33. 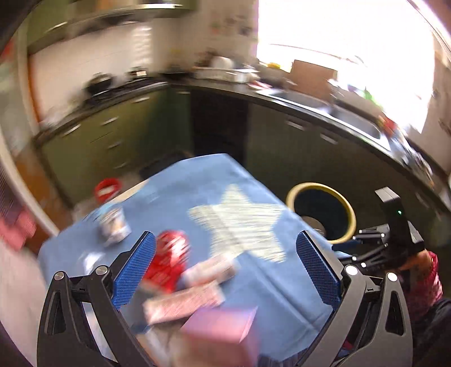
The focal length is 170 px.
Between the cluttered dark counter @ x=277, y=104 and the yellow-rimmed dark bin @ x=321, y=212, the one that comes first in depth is the yellow-rimmed dark bin.
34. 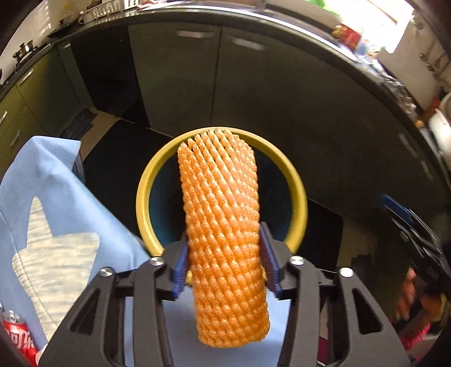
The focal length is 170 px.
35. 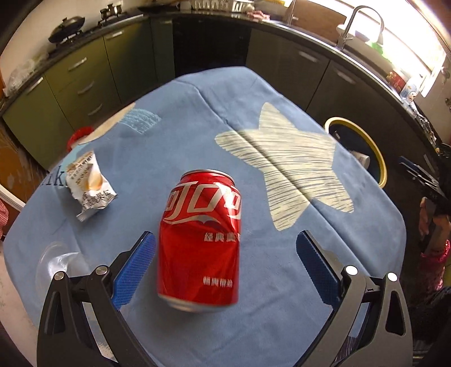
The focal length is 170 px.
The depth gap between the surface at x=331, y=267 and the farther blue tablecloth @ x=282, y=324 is 72 mm.
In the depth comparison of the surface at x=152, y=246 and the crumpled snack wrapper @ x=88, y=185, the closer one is the surface at x=152, y=246.
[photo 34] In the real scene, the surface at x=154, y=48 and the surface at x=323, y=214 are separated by 1191 mm, point to point.
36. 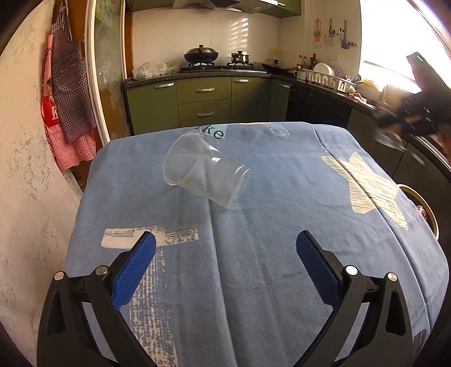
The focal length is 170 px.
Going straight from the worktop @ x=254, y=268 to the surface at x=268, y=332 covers 65 mm.
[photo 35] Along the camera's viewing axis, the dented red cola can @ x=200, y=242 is 119 mm out.
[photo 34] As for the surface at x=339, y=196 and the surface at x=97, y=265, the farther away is the surface at x=339, y=196.
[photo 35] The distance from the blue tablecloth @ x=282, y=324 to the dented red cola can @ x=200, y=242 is 140 mm.
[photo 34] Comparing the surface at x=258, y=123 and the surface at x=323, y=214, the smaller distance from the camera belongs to the surface at x=258, y=123.
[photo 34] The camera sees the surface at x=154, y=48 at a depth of 457 mm.
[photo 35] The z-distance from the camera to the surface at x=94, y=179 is 164 mm.
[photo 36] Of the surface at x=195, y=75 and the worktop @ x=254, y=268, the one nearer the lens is the worktop @ x=254, y=268.
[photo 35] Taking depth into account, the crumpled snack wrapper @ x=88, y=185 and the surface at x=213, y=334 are 213 mm apart.
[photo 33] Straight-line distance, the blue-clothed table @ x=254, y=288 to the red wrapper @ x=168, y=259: 158 mm.
